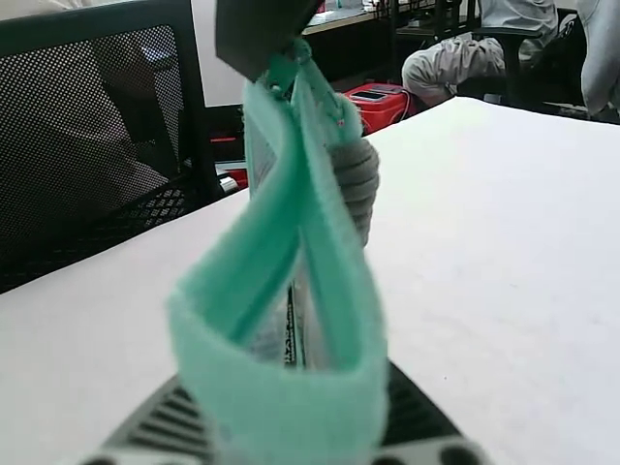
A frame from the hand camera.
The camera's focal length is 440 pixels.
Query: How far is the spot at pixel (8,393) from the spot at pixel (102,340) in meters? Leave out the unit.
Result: 0.069
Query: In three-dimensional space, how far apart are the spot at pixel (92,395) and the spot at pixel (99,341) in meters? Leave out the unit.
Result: 0.051
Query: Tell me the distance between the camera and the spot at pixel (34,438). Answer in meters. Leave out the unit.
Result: 0.271
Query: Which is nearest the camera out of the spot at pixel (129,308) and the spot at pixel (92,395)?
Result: spot at pixel (92,395)
